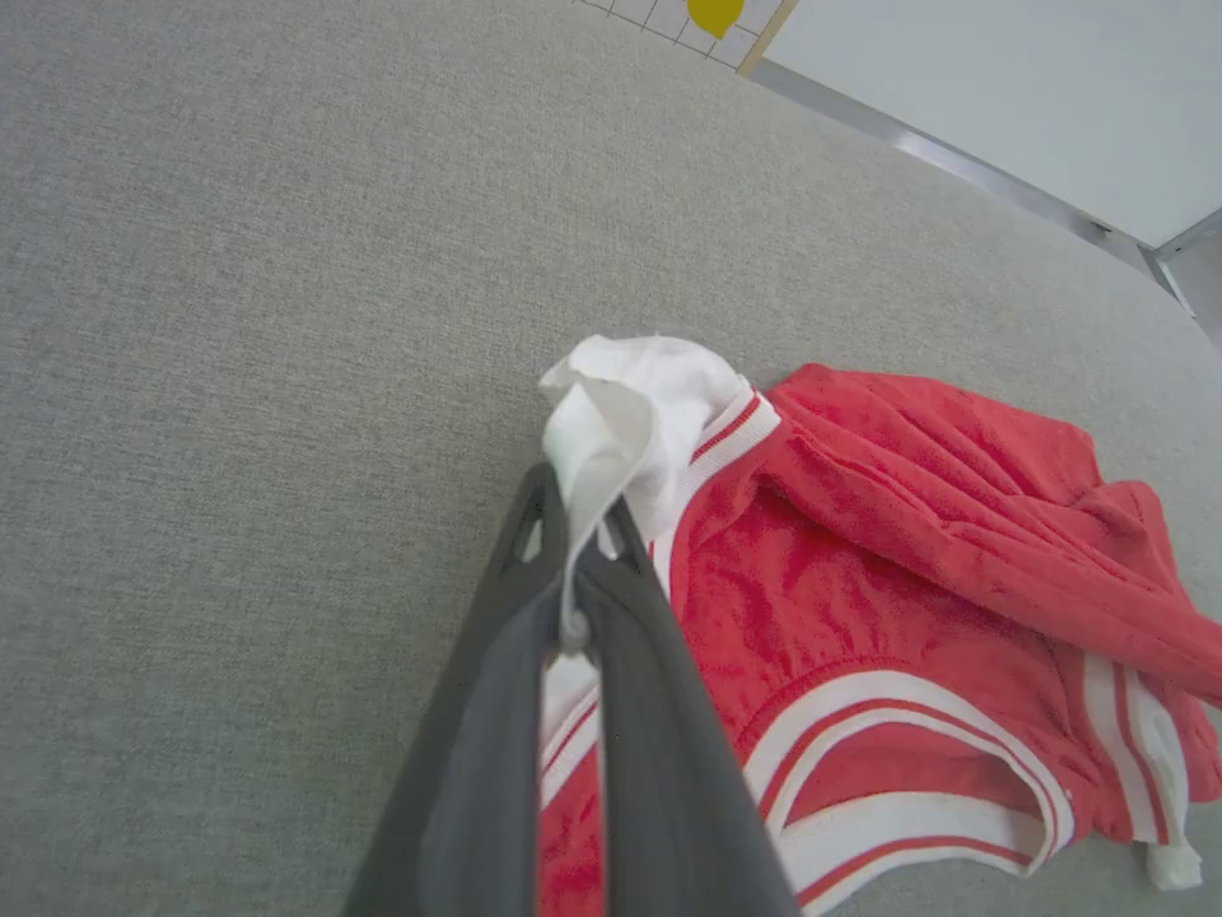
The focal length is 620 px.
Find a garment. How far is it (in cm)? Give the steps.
Position in the image: (964, 660)
Edge pixels: (954, 389), (954, 856)
Size in the image = 856 - 389 = 467 px
Physical size ~ 18.6 cm
Distance = focal length * physical size / size in the image = 620 * 18.6 / 467 = 24.7 cm
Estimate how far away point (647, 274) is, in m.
0.257
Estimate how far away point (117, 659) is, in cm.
14.6
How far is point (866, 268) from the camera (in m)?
0.321
